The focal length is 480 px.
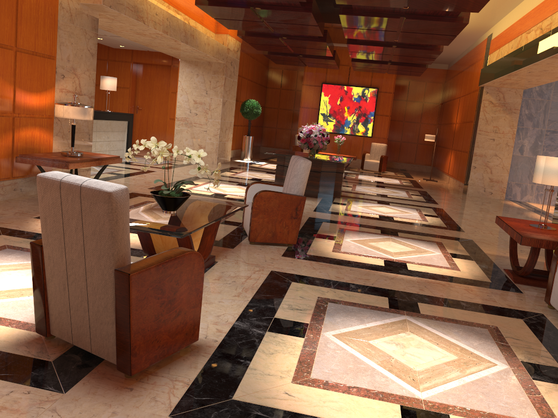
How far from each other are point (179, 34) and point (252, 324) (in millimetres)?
7948

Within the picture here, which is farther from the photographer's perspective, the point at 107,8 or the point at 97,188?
the point at 107,8

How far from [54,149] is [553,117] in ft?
36.5

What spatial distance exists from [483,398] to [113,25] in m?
8.48

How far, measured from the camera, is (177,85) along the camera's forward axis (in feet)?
43.7

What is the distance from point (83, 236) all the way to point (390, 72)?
574 inches

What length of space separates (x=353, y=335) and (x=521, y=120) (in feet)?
35.1

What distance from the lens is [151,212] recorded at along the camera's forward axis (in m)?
3.94

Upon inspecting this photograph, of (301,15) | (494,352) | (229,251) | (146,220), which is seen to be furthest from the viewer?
(301,15)

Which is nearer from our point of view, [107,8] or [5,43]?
[5,43]

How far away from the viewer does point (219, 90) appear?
1310 cm

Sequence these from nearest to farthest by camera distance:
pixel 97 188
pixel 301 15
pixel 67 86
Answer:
pixel 97 188 < pixel 67 86 < pixel 301 15

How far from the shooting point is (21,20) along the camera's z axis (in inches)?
232

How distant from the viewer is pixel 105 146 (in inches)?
443

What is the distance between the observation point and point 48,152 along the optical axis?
6.72 m

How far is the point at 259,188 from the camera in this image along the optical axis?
224 inches

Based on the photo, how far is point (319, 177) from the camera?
8958mm

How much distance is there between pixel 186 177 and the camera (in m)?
10.0

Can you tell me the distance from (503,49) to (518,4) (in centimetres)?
103

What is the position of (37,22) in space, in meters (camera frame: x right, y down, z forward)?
(-3.09, -2.14, 6.17)

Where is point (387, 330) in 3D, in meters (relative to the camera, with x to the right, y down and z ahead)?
(0.75, 0.96, 3.31)

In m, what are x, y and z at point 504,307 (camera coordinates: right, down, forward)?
(1.89, 0.98, 4.04)

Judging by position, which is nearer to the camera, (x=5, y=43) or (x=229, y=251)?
(x=229, y=251)
